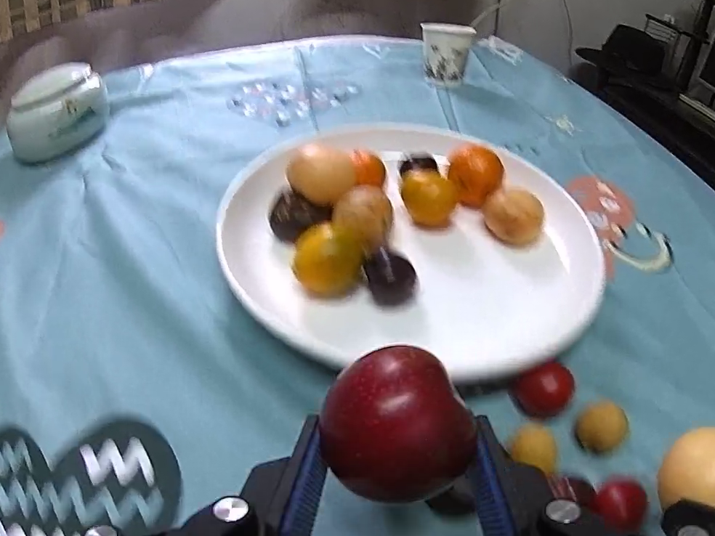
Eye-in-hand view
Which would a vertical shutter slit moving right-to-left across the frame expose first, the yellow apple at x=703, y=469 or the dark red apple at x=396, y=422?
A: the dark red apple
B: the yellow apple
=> B
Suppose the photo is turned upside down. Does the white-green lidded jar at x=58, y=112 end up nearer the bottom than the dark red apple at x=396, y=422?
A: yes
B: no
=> A
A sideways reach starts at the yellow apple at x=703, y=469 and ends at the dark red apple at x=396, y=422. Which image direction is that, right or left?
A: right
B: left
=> B
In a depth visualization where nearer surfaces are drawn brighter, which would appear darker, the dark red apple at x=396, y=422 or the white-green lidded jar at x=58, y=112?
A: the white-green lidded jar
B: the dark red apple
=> A
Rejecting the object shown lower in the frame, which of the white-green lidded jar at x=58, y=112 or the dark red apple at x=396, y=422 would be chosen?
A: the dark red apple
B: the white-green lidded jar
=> B
